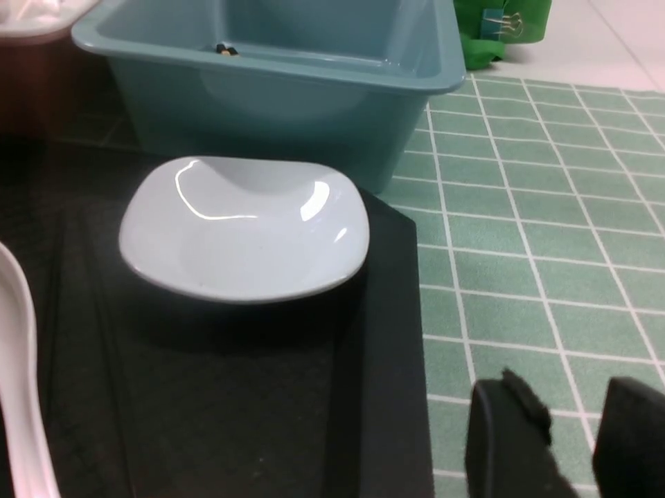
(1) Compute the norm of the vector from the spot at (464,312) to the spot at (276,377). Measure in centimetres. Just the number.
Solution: 11.2
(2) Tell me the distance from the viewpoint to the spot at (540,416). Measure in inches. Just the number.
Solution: 3.8
